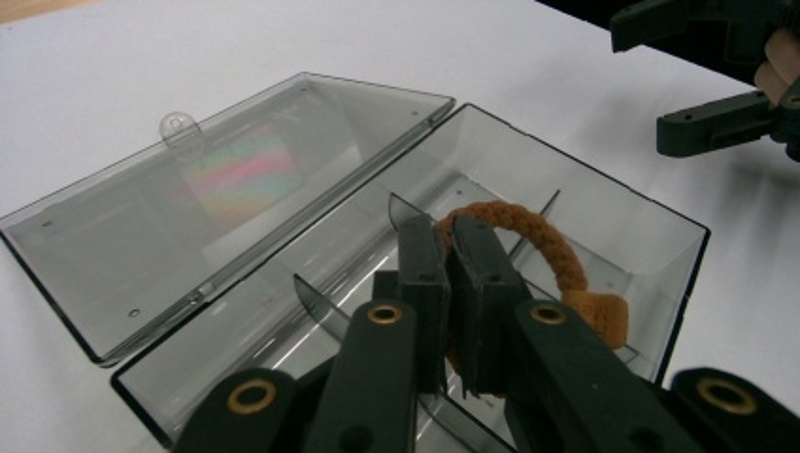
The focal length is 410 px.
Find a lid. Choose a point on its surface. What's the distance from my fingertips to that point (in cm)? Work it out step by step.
Where the fingertips would meet: pixel (435, 253), depth ≈ 11.4 cm
Lid: pixel (136, 242), depth ≈ 18.5 cm
Forward = object depth - fingertip depth = 18.5 - 11.4 = 7.1 cm
Right of the fingertips ≈ -13.0 cm
Down from the fingertips ≈ 0.0 cm
Total distance = √(forward² + right² + down²) = √(7.1² + (-13.0)² + 0.0²) = 14.8 cm
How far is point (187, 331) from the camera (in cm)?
12.0
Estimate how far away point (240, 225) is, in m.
0.20
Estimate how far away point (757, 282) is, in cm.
21.1
